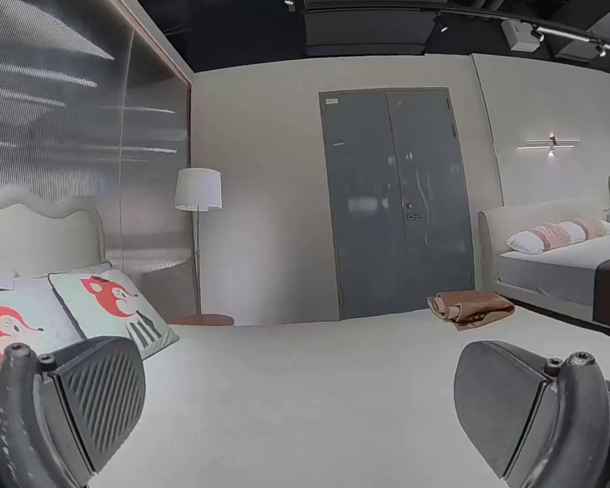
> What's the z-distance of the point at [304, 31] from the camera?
approximately 257.5 cm
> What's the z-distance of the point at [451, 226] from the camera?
approximately 297.0 cm
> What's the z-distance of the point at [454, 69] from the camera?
approximately 287.8 cm
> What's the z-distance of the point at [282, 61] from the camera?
approximately 293.3 cm
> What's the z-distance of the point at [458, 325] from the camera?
approximately 106.1 cm
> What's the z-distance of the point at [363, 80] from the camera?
approximately 291.9 cm
